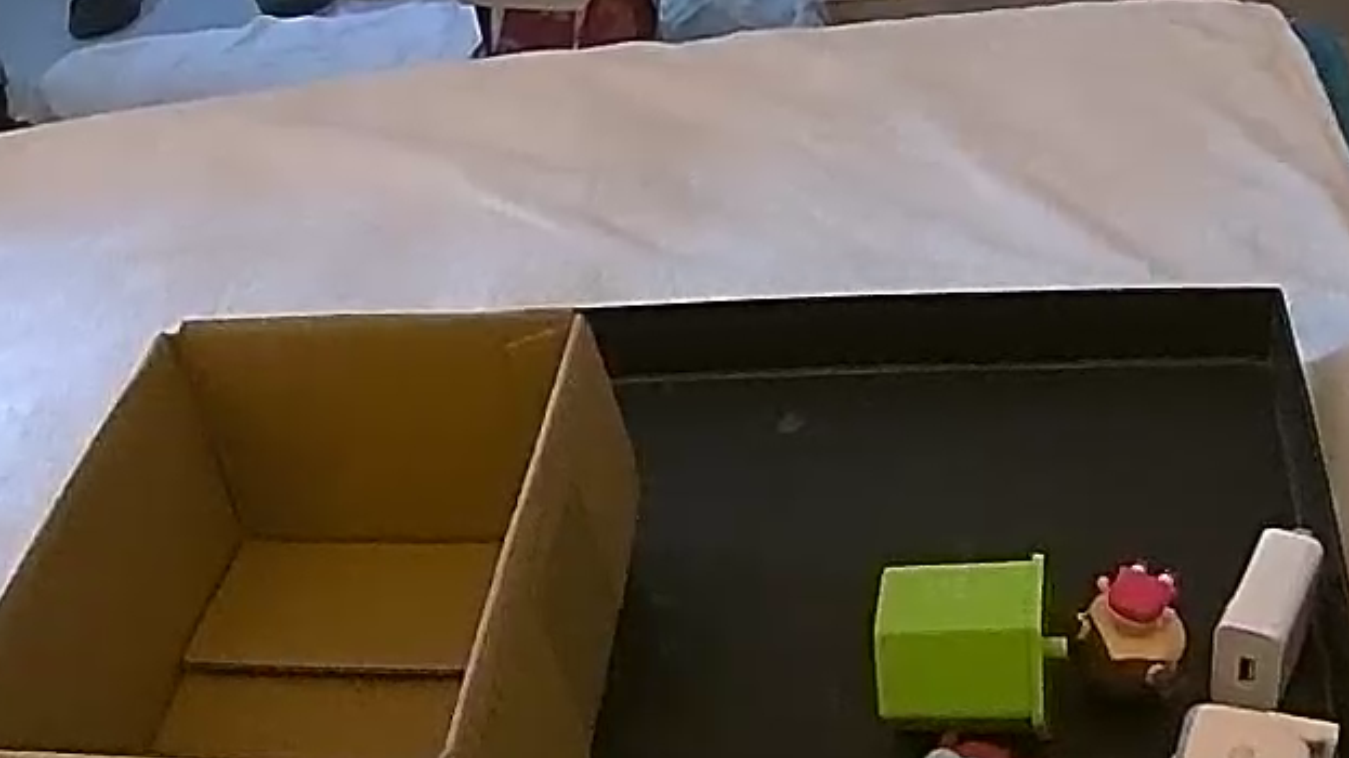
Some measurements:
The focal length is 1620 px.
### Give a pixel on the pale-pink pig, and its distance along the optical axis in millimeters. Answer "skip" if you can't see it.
skip

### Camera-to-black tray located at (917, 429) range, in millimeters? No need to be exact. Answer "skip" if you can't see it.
Approximately 573 mm

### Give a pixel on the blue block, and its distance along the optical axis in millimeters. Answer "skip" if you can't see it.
skip

